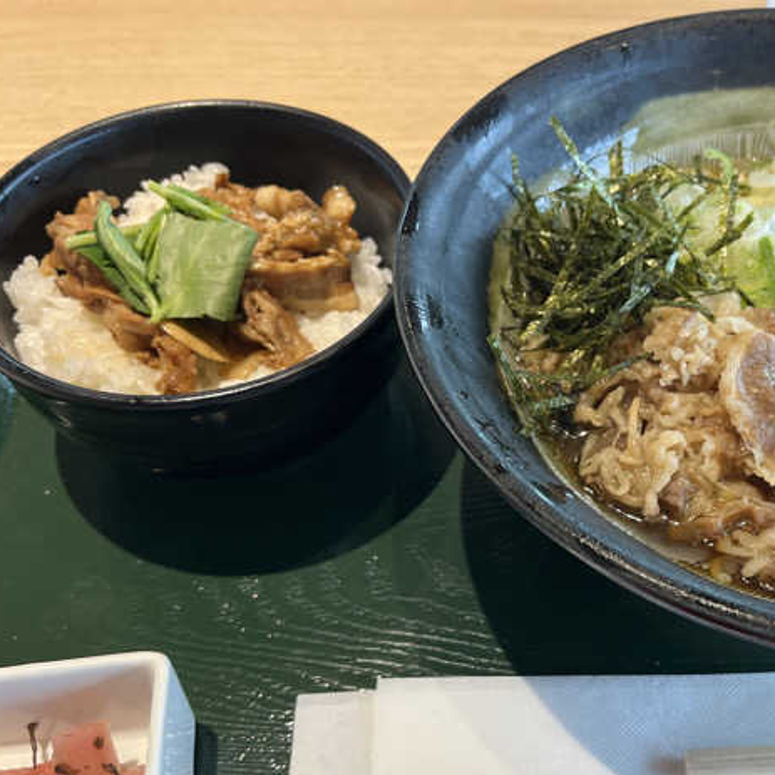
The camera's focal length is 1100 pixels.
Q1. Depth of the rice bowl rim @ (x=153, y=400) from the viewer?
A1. 0.271 meters

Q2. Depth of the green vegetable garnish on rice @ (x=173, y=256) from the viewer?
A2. 0.310 meters

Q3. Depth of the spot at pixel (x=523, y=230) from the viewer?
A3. 0.304 meters

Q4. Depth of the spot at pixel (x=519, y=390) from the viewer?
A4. 0.282 meters

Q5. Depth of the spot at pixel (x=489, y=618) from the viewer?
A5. 0.295 meters

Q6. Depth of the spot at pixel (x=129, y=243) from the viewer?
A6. 0.315 meters

